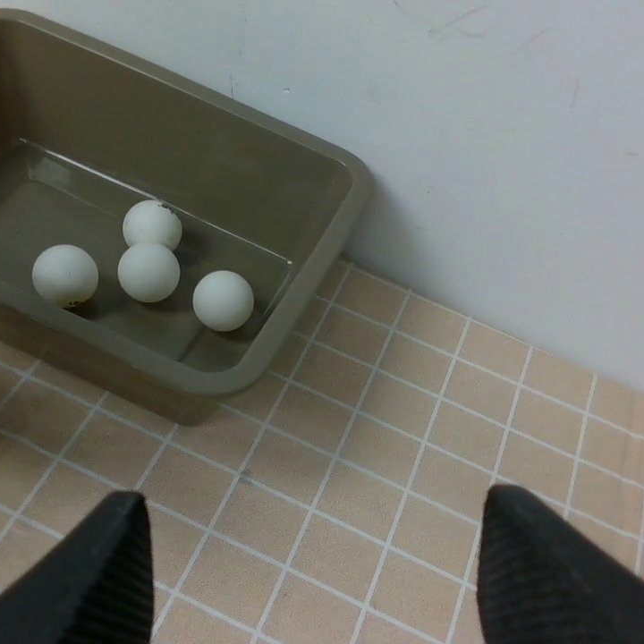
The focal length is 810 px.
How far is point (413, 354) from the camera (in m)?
0.569
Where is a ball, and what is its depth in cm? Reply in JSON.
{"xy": [224, 293], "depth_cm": 52.5}
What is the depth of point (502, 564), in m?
0.107
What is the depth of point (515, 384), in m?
0.569
